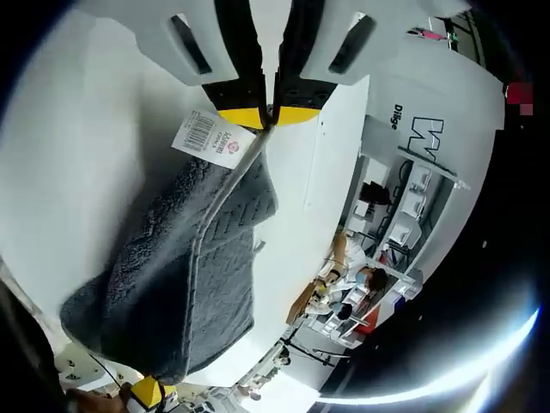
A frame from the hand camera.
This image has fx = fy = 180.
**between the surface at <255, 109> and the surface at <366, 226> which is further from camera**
The surface at <366, 226>.

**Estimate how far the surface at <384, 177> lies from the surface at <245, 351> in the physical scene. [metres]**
2.33 metres.

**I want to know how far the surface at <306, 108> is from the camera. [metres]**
0.08 metres.

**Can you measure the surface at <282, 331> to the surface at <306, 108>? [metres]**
1.88 metres.

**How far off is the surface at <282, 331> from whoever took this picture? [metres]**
1.46 metres.

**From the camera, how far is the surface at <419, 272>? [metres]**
2.04 metres.

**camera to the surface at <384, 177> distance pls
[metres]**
2.00 metres.

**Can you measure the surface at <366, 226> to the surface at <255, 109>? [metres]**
2.84 metres.

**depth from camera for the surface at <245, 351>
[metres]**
0.67 metres.

